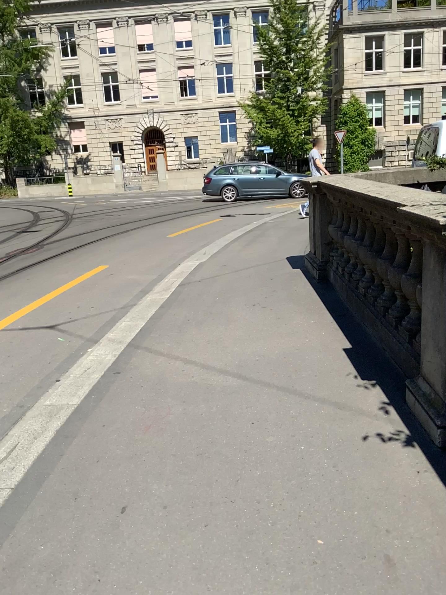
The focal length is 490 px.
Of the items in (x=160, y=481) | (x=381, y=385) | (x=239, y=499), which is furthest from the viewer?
(x=381, y=385)

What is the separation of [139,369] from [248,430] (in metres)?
1.15

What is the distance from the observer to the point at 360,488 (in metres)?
2.05

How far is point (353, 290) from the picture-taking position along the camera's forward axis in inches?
167

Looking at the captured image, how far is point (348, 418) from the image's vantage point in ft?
8.44

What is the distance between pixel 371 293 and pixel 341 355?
663mm

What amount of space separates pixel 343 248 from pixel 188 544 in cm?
324

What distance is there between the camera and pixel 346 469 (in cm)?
217

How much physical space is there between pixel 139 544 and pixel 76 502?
42 centimetres

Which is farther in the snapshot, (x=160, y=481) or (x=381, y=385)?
(x=381, y=385)

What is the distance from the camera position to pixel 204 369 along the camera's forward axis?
133 inches

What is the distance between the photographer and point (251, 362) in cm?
341

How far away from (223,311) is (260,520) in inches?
106

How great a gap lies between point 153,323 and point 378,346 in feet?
6.36

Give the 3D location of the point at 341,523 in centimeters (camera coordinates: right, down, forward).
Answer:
(45, 86, 187)

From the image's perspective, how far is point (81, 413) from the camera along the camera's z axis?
113 inches

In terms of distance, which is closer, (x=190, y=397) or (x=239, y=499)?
(x=239, y=499)

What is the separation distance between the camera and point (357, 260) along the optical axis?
4148 mm

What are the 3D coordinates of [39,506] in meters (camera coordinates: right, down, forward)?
(-0.79, 0.91, 2.13)

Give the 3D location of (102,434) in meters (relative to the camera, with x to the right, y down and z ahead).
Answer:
(-0.65, 0.74, 2.64)

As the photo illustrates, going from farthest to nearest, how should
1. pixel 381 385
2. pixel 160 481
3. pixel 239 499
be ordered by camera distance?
pixel 381 385 > pixel 160 481 > pixel 239 499

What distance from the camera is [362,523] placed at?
186 cm
